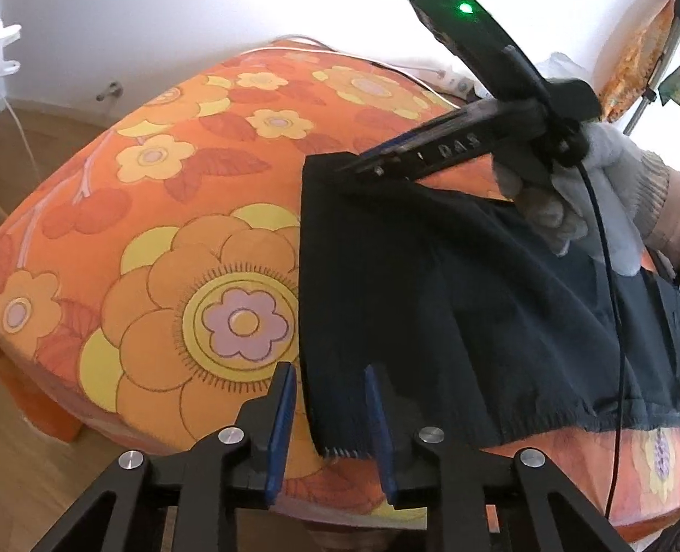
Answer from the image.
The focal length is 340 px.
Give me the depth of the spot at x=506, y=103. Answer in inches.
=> 5.8 in
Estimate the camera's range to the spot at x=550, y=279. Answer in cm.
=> 21.7 cm
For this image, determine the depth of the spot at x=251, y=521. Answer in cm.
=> 36.9 cm
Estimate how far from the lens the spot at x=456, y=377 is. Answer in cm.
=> 16.7 cm
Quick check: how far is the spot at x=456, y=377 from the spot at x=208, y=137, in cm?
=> 26.3 cm
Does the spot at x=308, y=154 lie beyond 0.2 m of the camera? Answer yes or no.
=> yes
